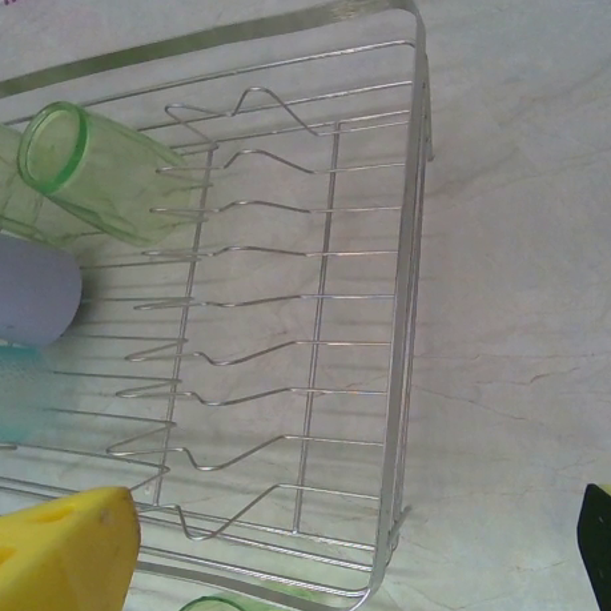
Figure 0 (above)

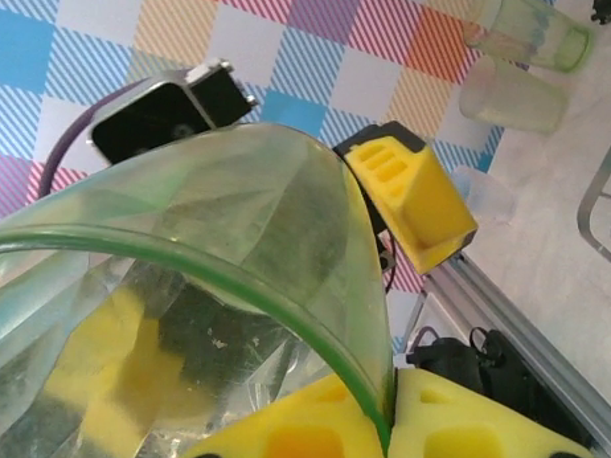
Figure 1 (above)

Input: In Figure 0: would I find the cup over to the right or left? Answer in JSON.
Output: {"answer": "left"}
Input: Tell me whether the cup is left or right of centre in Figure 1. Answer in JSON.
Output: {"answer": "right"}
